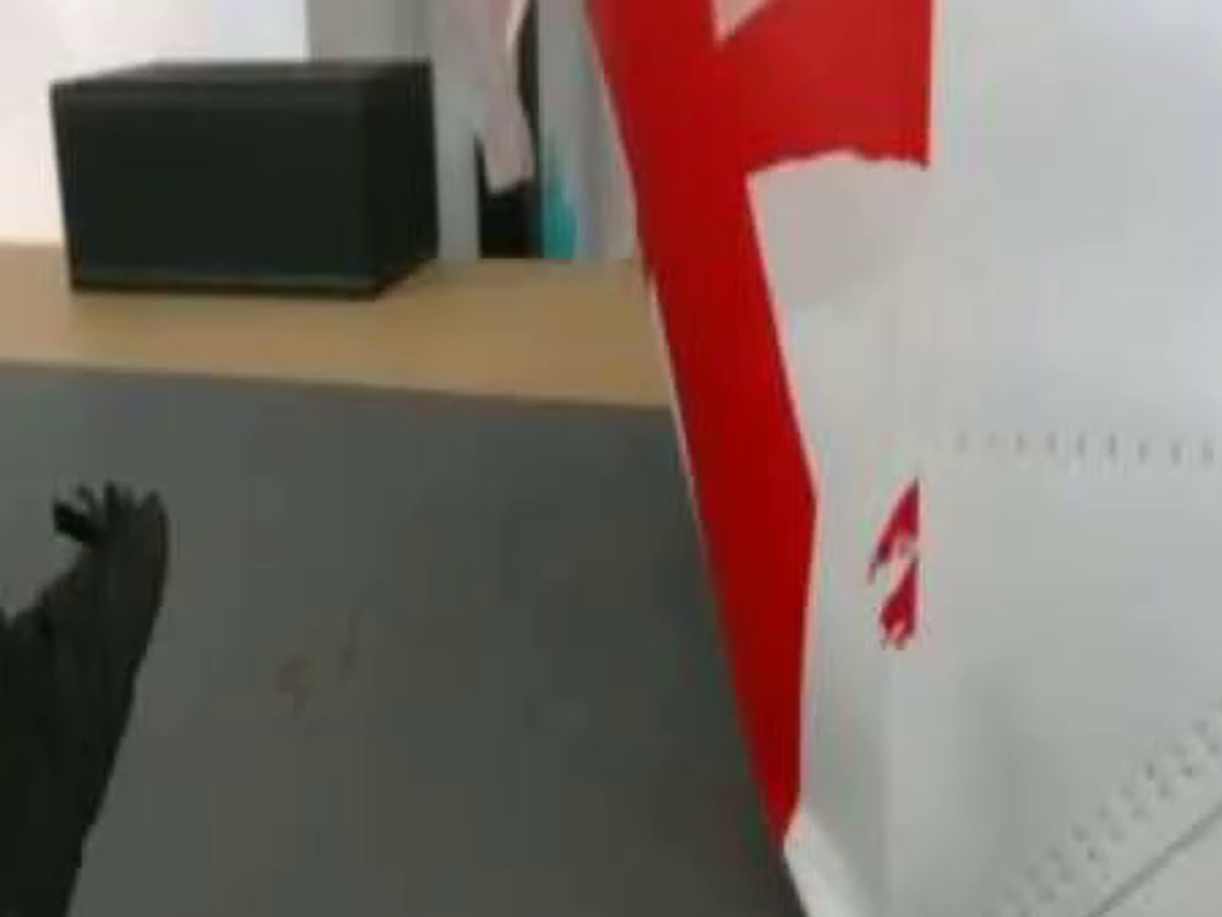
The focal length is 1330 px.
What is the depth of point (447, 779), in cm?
38.4
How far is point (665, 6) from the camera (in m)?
0.243
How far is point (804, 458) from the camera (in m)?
0.249
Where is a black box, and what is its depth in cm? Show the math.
Location: (210, 178)
Endpoints: (62, 181), (434, 175)
Span in pixels = sqrt((434 - 62)**2 + (181 - 175)**2) = 372 px
Physical span ~ 22.7 cm
Distance from the camera = focal length * physical span / span in pixels = 1330 * 22.7 / 372 = 81.2 cm
